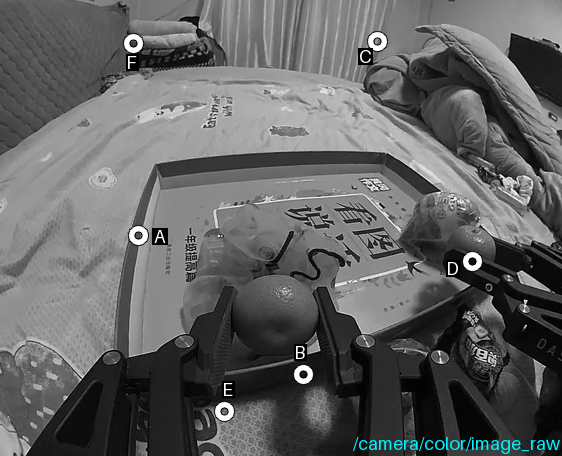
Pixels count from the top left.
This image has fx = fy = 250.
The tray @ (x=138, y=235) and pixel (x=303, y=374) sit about 14.6 cm from each other.
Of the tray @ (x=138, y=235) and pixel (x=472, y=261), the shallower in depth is pixel (x=472, y=261).
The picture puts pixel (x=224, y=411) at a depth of 10.1 cm.
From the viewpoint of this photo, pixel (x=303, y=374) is 11.3 cm away.
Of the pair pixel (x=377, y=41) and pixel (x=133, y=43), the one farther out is pixel (x=377, y=41).
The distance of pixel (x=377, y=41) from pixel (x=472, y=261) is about 326.7 cm.
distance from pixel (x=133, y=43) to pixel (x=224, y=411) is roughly 197.2 cm
